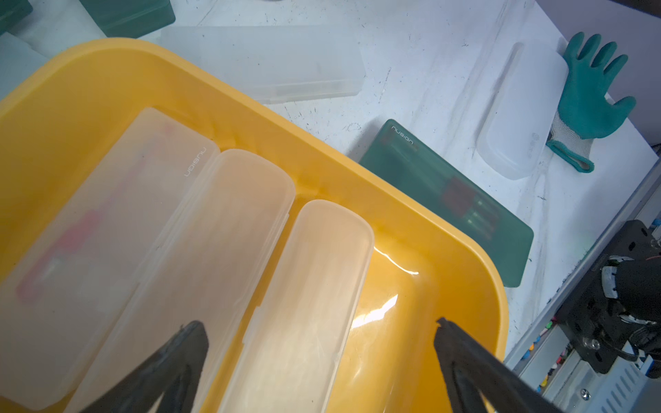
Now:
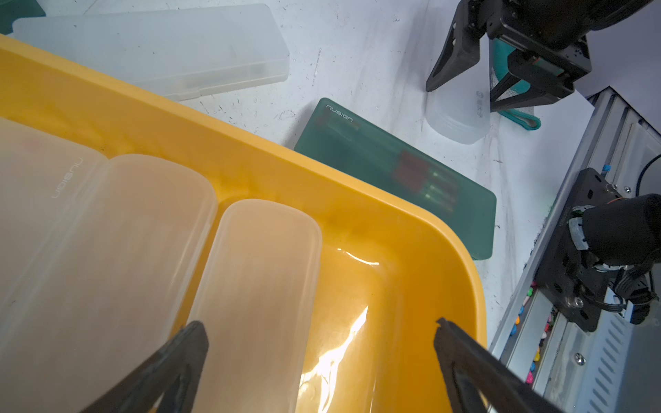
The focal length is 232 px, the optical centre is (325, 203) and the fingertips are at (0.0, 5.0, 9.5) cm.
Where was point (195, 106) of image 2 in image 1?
[281, 112]
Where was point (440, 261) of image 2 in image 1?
[473, 281]
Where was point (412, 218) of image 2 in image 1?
[453, 238]
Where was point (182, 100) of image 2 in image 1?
[271, 104]
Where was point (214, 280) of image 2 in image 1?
[287, 260]
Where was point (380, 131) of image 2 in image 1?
[435, 156]
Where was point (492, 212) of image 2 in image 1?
[528, 246]
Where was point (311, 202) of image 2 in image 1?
[368, 210]
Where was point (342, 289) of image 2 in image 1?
[382, 286]
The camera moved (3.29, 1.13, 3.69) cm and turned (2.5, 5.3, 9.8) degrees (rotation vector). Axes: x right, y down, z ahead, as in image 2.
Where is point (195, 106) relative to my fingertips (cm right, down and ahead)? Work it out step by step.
In image 1: (281, 112)
Lens distortion: small
Corrected for the turn = (281, 112) rotated by (-2.5, -5.3, -9.8) degrees = (245, 132)
Shift in x = 245 - 195 = 50 px
Pixels from centre = 245 - 325 = -80 px
Depth = (focal length * move right - pixels from centre * move ahead) / shift = (232 * 3.29 - (-80) * 3.69) / 50 = (763.28 - (-295.2)) / 50 = 1058.48 / 50 = 21.2 cm
Right of the camera ~ -11.9 cm
Down from the camera ~ -8.3 cm
Offset = (right, down, depth) - fingertips = (-11.9, -8.3, 21.2) - (0.0, 5.0, 9.5) = (-11.9, -13.3, 11.7) cm
Between the fingers? no
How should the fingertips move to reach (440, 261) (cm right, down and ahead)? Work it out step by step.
In image 1: (473, 281)
Lens distortion: small
Corrected for the turn = (473, 281) rotated by (-2.5, -5.3, -9.8) degrees = (457, 264)
Shift in x = 457 - 440 = 17 px
Pixels from centre = 457 - 325 = 132 px
Depth = (focal length * move right - pixels from centre * move ahead) / shift = (232 * 3.29 - 132 * 3.69) / 17 = (763.28 - 487.08) / 17 = 276.2 / 17 = 16.2 cm
Right of the camera ~ 8.1 cm
Down from the camera ~ 3.8 cm
Offset = (right, down, depth) - fingertips = (8.1, 3.8, 16.2) - (0.0, 5.0, 9.5) = (8.1, -1.2, 6.7) cm
Between the fingers? no
